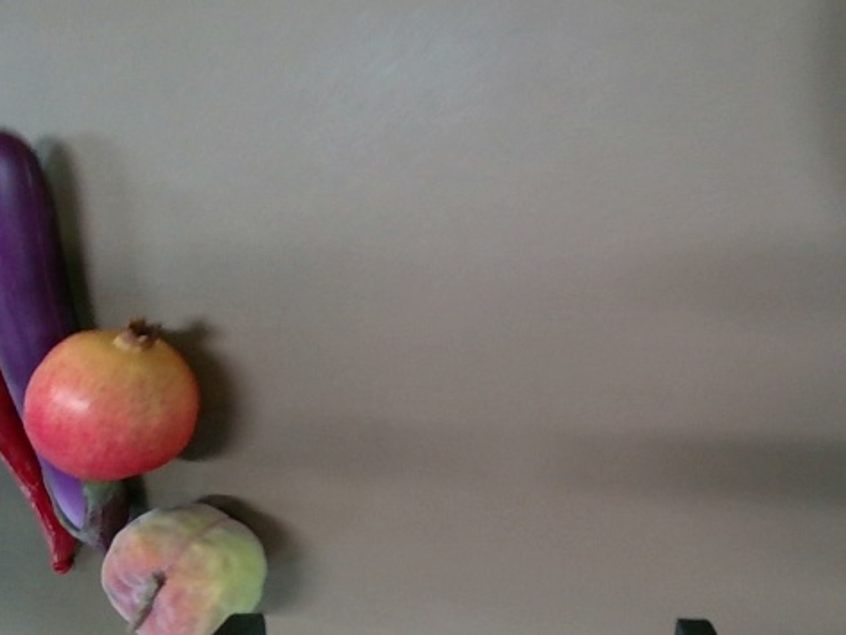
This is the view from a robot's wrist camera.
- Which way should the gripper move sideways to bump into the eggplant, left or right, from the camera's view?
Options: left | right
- left
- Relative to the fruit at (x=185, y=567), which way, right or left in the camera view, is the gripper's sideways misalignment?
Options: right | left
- right
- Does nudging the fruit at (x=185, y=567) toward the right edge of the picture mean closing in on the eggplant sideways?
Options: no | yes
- no
